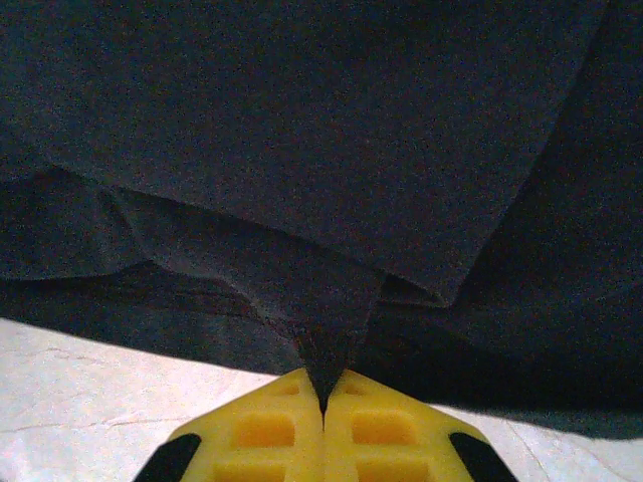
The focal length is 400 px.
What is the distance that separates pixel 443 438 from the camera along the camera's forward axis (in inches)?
2.42

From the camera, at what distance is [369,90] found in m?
0.096

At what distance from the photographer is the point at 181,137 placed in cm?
10.8

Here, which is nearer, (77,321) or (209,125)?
(209,125)

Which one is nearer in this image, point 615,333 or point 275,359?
point 615,333

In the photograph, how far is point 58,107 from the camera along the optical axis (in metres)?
0.116

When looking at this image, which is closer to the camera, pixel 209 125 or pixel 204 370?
pixel 209 125

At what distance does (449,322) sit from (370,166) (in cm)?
5.0

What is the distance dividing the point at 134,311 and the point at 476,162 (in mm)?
133

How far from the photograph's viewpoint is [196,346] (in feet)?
0.505

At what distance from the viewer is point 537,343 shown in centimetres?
11.0

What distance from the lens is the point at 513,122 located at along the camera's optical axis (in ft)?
0.309

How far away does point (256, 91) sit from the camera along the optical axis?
0.333 feet

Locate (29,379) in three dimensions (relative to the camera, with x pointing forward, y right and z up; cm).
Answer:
(19.0, -14.0, -6.7)

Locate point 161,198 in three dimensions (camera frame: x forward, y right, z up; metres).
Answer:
(0.120, -0.047, 0.013)

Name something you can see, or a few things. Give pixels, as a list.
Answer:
- black fabric [322, 341]

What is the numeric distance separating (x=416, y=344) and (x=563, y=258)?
4.8cm

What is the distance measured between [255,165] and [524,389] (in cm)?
10.1
